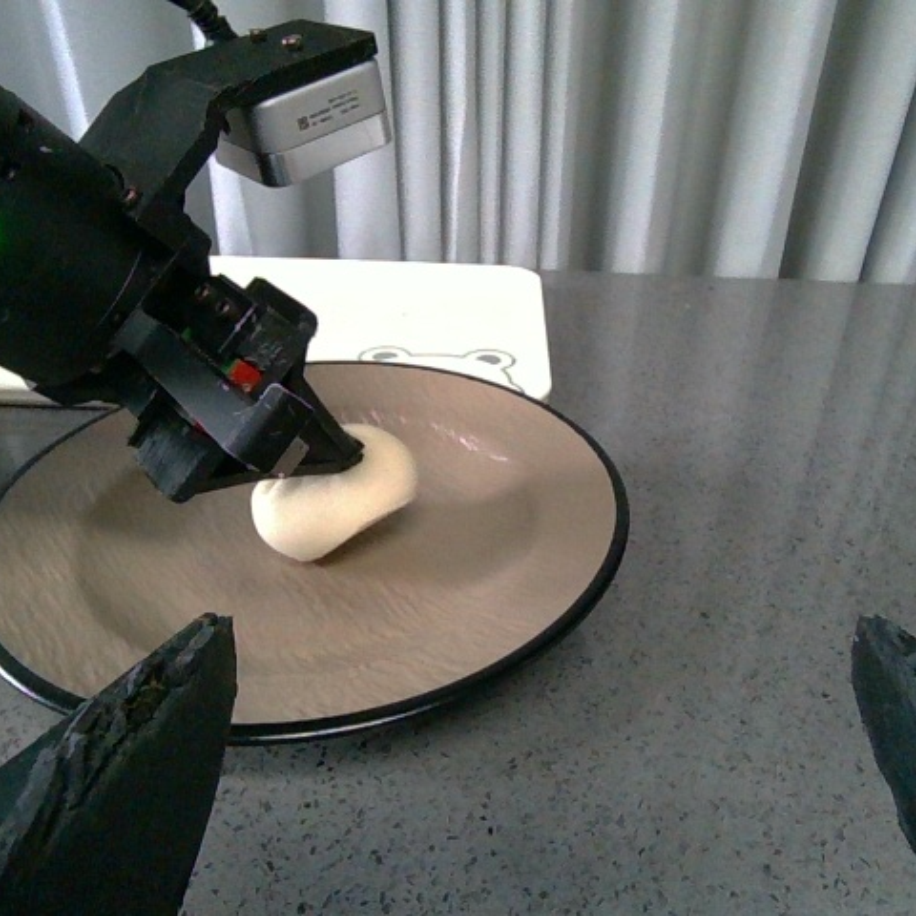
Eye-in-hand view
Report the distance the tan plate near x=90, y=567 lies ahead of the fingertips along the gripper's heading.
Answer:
12.7 centimeters
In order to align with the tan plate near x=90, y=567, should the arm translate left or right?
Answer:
left
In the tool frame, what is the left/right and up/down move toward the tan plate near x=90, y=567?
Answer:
left: 13.4 centimeters; down: 8.6 centimeters
